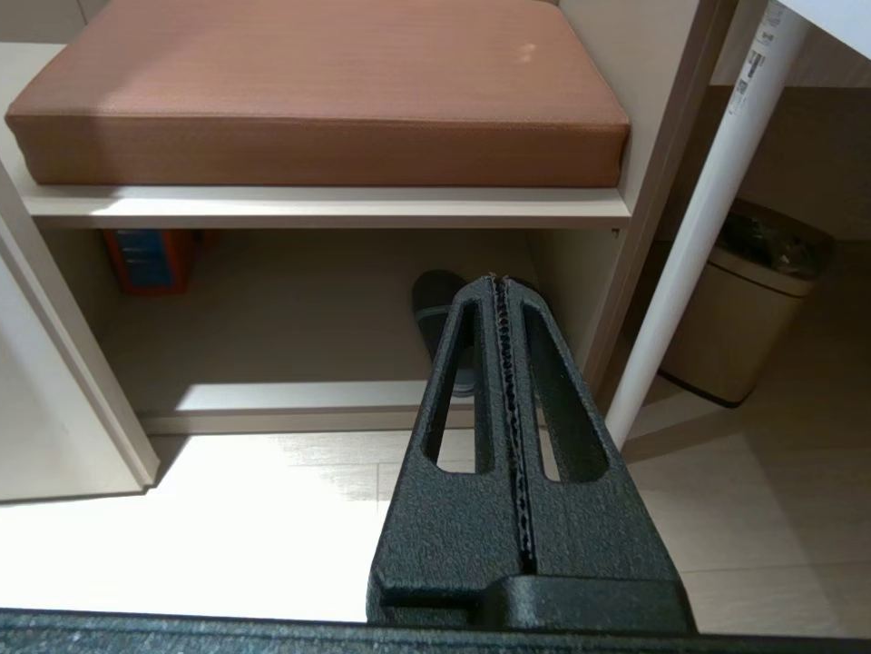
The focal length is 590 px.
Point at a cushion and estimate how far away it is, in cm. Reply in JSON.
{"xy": [205, 92], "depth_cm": 64.9}
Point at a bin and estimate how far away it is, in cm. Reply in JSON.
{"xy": [774, 251], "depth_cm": 83.6}
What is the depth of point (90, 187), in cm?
67.0
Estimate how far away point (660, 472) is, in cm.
92.1
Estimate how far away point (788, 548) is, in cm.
84.0
